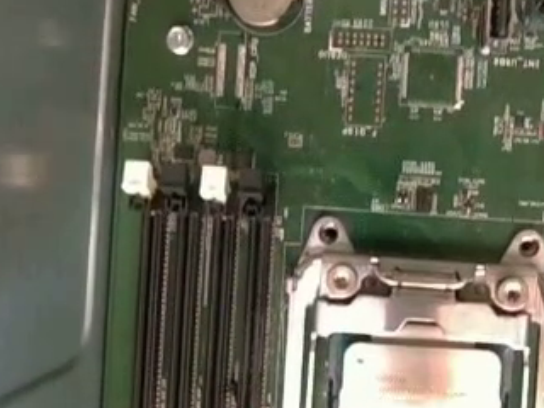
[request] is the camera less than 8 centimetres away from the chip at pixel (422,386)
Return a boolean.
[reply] False
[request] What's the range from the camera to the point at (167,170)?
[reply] It's 18.0 centimetres away.
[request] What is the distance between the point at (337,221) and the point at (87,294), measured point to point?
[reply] 7.2 centimetres
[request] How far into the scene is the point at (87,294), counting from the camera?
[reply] It's 19.6 centimetres away.
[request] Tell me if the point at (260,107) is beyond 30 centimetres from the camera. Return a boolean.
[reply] False
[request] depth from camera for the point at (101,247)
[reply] 19.9 centimetres, roughly.
